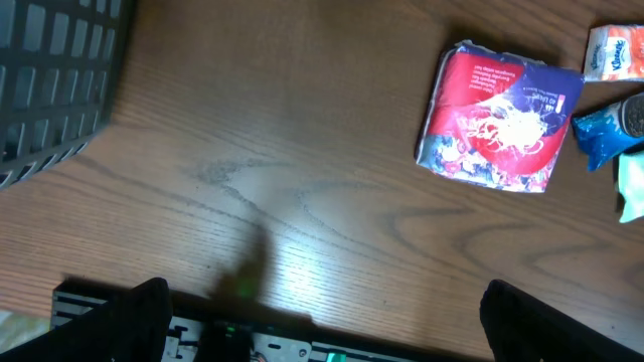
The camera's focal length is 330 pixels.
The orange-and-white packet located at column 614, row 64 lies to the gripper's right.
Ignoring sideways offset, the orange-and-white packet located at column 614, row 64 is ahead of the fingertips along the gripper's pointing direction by 10.6 inches.
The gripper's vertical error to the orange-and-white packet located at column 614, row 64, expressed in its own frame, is 1.4 inches up.
